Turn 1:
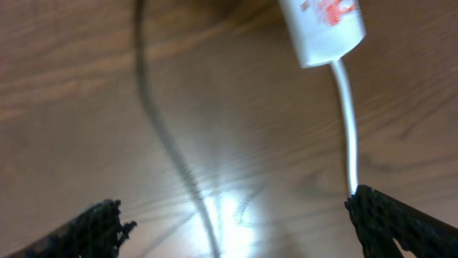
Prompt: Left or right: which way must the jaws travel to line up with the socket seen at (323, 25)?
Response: right

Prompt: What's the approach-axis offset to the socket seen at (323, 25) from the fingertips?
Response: 7.1 inches

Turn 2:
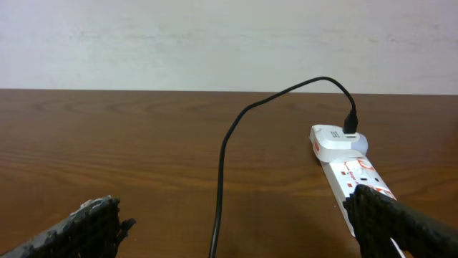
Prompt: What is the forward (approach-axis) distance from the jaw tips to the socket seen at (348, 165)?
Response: 8.0 inches

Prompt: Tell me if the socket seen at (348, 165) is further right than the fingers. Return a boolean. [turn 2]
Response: true

